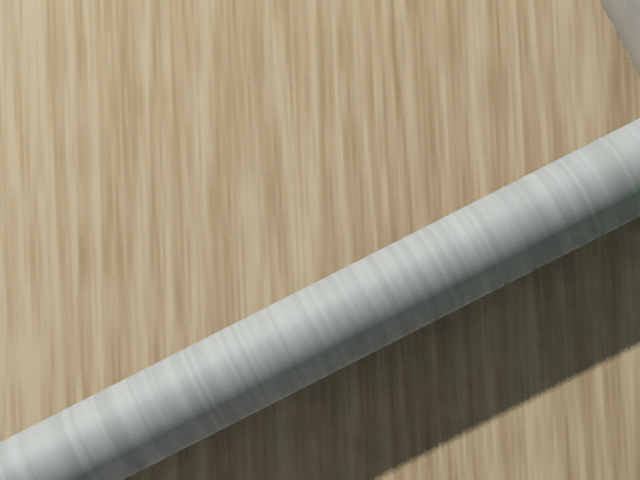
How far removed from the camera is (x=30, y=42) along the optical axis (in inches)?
19.06

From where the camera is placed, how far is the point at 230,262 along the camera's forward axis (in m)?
0.480

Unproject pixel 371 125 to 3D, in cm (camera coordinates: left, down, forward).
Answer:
(-1.5, -3.4, 48.3)

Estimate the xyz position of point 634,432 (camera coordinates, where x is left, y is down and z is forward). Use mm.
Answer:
(-91, 56, 477)

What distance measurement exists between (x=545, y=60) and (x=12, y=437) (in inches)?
7.43

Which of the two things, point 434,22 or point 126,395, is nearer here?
point 126,395

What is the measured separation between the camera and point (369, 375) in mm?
478

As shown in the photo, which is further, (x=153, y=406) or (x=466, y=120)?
(x=466, y=120)

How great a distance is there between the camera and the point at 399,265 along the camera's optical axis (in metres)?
0.456

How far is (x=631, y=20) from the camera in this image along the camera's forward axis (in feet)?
1.524

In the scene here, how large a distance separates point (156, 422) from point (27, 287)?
0.200 feet

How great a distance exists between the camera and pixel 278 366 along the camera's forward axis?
1.486 feet

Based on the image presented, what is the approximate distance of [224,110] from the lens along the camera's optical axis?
1.585ft

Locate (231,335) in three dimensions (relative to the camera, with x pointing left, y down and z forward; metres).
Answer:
(0.025, 0.027, 0.457)

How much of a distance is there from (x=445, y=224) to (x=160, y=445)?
0.329 feet

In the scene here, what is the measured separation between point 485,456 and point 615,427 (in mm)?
39

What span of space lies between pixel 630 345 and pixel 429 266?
6.9 cm

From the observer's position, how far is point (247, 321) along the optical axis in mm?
460

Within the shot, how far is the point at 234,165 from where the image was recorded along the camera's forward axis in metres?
0.482

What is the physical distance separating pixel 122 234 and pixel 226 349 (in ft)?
0.170

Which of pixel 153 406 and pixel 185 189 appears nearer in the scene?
pixel 153 406
